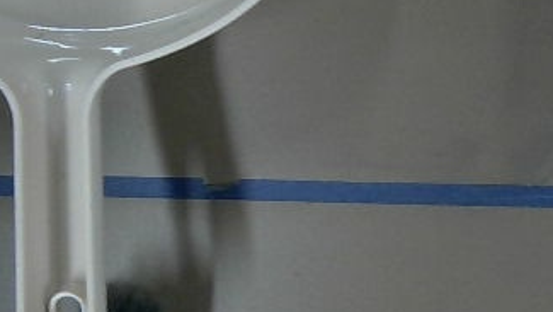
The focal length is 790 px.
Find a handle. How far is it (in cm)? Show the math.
Position in the image: (55, 120)
Opposite edges: (15, 255), (97, 252)
Apparent size = √((97 − 15)² + (255 − 252)²) = 82 px
Physical size ≈ 2.8 cm
Depth = focal length × physical size ÷ apparent size = 790 × 2.8 ÷ 82 = 27.0 cm
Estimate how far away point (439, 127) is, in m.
0.35
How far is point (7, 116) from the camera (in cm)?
35.6
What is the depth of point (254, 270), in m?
0.36
